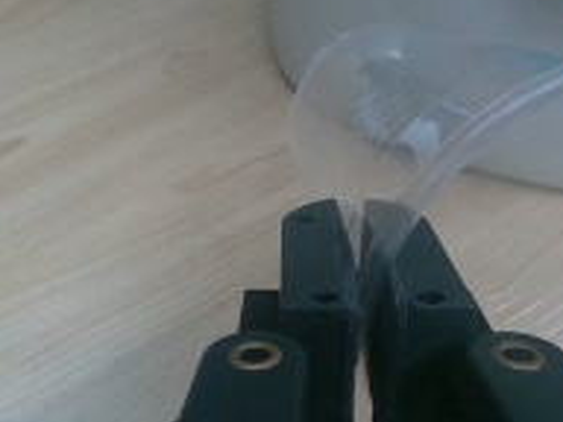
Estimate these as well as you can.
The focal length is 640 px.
depth reading for the point at x=133, y=189 ... 231 mm
how much farther the point at x=101, y=24 is than the point at x=535, y=250 ... 52 mm
camera distance the point at x=186, y=356 minus the point at x=300, y=244 ... 96 mm
the point at x=133, y=189 to the point at x=101, y=24 dist ... 92 mm
measured depth of the point at x=148, y=394 ... 187 mm
range to the point at x=291, y=4 ... 235 mm
